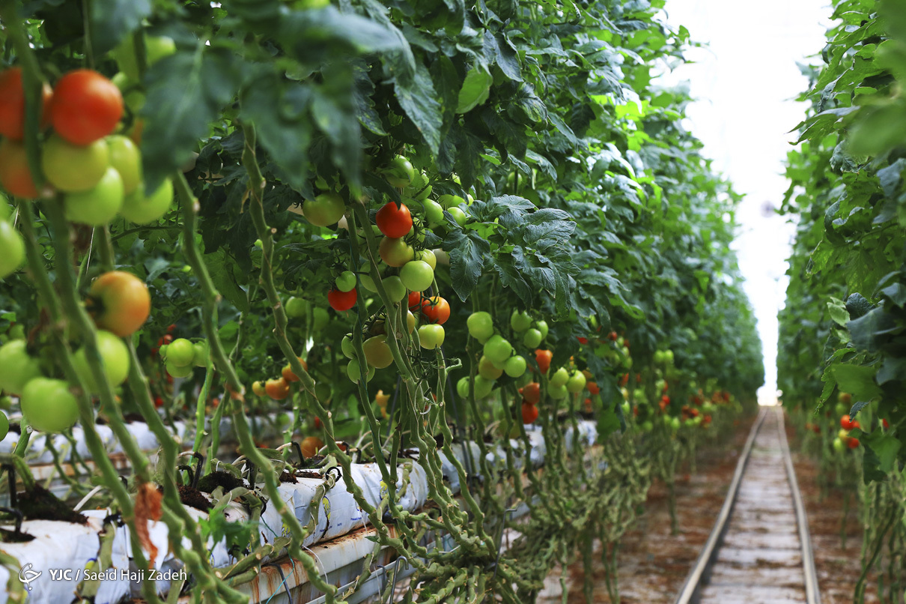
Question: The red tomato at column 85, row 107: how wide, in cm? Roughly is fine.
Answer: ~7 cm

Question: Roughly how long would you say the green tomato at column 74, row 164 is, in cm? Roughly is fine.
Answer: ~6 cm

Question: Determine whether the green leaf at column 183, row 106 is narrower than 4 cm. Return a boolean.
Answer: false

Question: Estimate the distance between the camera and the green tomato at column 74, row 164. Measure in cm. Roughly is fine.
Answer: ~85 cm

